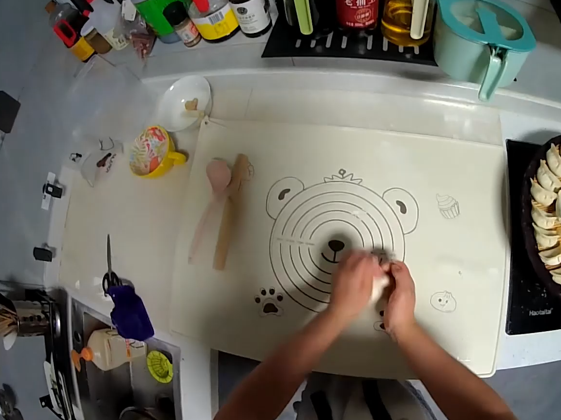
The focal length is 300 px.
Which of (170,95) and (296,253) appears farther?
(170,95)

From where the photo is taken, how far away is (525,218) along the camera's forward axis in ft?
1.301

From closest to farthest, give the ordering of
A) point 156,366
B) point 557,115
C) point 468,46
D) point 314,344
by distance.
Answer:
point 468,46
point 314,344
point 557,115
point 156,366

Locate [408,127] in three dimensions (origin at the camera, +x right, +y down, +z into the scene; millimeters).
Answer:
(269, -177, 579)

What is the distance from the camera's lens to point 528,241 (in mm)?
389

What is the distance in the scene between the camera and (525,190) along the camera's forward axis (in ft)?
1.329

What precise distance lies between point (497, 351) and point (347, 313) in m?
0.349

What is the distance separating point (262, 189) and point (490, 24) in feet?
1.696

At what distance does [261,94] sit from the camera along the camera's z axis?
2.222ft

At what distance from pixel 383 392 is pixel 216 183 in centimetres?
58.3

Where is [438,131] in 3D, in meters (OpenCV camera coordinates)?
(0.334, -0.170, 0.560)

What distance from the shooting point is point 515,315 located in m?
0.433

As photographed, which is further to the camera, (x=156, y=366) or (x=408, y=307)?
(x=156, y=366)

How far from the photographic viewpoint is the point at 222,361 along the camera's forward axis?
2.374ft

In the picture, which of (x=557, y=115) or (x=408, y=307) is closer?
(x=408, y=307)

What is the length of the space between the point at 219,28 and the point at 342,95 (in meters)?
0.316

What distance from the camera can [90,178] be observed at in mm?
714

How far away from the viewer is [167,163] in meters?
0.684

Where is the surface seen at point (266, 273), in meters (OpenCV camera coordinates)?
(-0.032, 0.128, 0.597)

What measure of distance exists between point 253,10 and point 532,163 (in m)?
0.619

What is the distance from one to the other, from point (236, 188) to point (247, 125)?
158mm

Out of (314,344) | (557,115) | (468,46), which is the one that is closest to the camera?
(468,46)

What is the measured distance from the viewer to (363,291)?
42.7 centimetres
